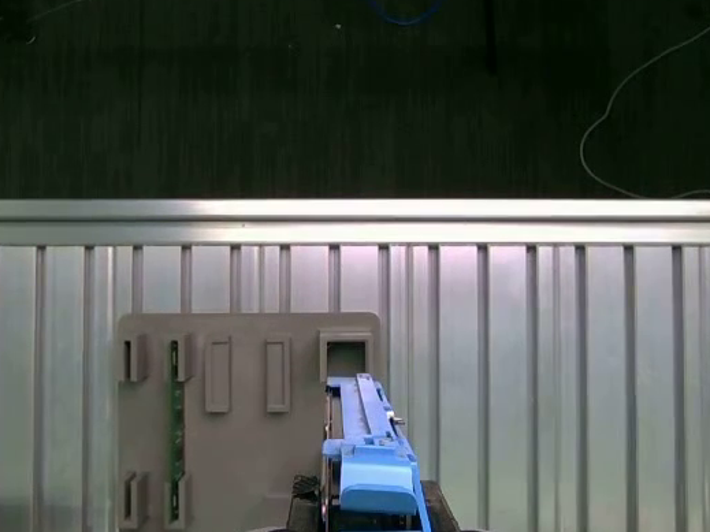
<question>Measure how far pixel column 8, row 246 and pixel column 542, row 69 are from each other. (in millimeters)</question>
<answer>That's roughly 1179 mm.</answer>
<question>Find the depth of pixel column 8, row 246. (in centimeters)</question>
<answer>The depth is 42.0 cm.</answer>
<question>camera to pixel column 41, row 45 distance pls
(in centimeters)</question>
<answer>It's about 121.0 cm away.</answer>
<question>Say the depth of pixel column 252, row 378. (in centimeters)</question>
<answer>It's roughly 41.6 cm from the lens.</answer>
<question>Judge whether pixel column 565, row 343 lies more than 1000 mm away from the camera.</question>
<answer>No.</answer>
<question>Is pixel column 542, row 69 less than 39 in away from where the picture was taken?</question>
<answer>No.</answer>
